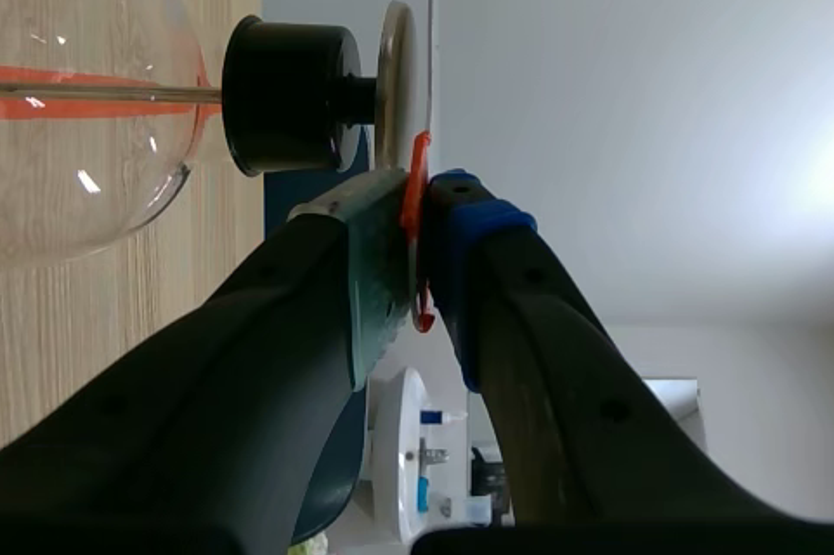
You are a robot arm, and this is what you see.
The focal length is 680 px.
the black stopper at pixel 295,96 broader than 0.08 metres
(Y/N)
N
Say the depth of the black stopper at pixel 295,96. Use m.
0.154
